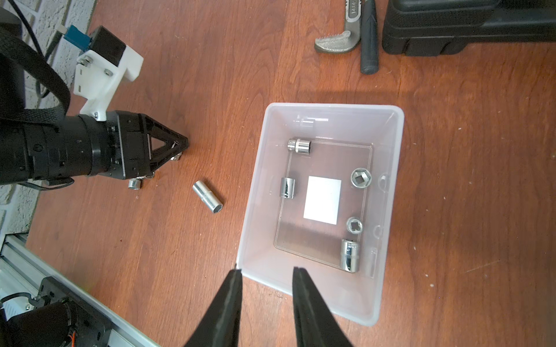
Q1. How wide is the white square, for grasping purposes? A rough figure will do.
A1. 4 cm.

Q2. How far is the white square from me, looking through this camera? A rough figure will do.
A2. 22 cm.

